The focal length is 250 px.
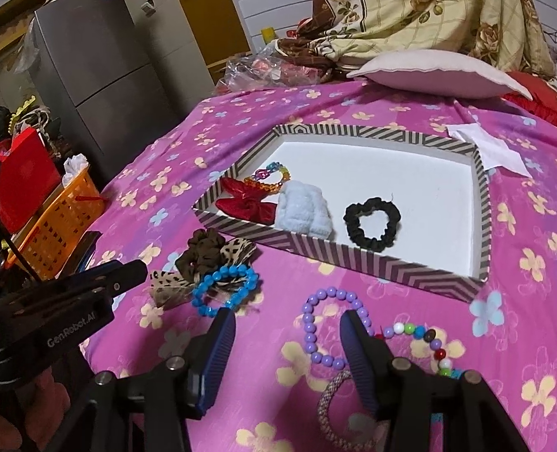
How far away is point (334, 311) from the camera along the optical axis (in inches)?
8.09

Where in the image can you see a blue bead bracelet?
[224,289]

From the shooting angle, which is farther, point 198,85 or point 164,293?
point 198,85

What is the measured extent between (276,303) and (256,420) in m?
0.110

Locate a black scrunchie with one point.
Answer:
(373, 224)

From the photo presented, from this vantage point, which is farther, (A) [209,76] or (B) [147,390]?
(A) [209,76]

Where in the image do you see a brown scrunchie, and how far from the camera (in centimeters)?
(203,250), 27.5 centimeters

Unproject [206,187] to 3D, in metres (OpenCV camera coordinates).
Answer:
(-0.125, -0.068, 0.425)

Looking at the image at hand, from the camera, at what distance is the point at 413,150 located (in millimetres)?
324

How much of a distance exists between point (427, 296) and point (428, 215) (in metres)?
0.101

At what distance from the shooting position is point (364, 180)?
314 mm

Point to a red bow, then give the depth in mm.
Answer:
(251, 204), 303 mm

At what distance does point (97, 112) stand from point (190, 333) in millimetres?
1300

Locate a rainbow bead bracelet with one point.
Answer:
(269, 175)

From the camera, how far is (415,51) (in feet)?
1.381

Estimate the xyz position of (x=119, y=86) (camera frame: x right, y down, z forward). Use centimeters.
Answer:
(-85.1, -77.4, 101.2)

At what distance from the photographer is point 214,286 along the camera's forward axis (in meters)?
0.244

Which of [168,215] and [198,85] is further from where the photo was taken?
[198,85]

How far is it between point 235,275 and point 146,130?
138.7 centimetres

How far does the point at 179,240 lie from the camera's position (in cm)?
33.9

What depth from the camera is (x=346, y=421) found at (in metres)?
0.137

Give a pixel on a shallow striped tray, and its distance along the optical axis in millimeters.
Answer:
(379, 262), 194 millimeters

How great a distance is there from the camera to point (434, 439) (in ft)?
0.336
